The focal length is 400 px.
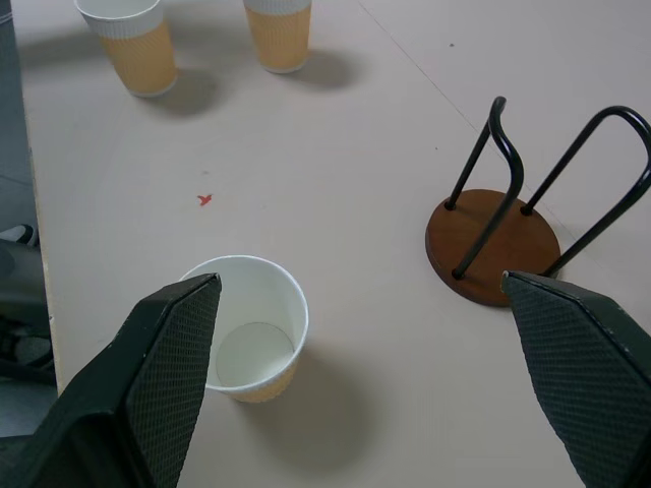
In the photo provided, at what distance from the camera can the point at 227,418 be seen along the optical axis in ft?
0.824

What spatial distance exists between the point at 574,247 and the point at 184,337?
279mm

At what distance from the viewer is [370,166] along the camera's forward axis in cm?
36.1

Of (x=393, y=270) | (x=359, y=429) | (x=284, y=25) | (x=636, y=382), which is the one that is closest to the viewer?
(x=636, y=382)

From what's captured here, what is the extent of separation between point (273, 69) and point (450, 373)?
33.9cm

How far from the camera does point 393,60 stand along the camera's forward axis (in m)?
0.441

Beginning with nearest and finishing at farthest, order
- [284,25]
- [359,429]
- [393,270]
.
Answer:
[359,429]
[393,270]
[284,25]

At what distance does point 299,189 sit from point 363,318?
0.125 metres

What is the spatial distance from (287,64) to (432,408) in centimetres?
34.9

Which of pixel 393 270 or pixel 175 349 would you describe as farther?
pixel 393 270

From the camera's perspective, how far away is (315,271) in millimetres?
306

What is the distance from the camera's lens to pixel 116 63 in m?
0.367

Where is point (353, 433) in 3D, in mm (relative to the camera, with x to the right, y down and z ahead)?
(21, 119, 251)

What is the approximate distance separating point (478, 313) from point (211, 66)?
36.1 cm

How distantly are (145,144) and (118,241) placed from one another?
104 millimetres

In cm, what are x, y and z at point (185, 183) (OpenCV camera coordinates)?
(-11.5, -5.2, 34.5)

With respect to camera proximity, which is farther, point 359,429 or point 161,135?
point 161,135

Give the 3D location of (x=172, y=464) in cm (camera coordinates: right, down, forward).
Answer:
(-2.6, 3.9, 7.1)

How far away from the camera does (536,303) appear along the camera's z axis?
0.089 metres

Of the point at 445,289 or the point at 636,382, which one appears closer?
the point at 636,382

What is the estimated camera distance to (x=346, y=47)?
0.450m

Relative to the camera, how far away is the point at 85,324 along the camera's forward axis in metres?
0.281

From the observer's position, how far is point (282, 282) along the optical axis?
0.729ft
